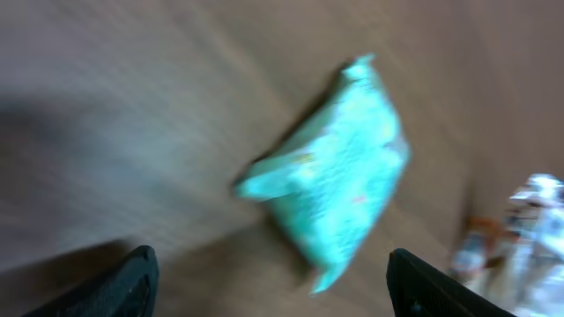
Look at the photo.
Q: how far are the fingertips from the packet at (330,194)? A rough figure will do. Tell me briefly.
Distance is 7 centimetres.

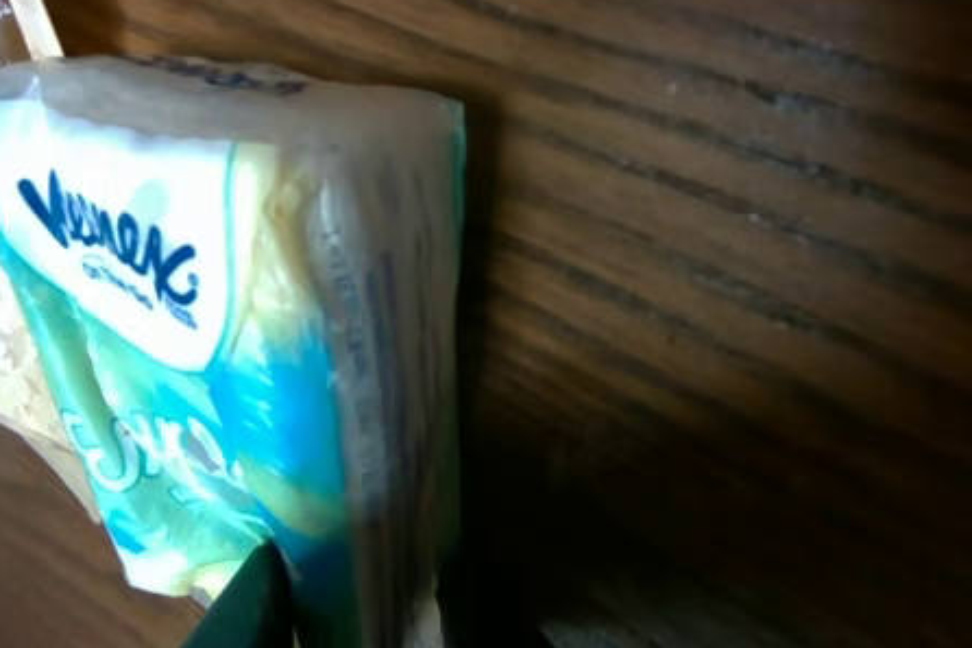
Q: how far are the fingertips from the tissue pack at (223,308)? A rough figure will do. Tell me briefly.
Distance is 5 centimetres.

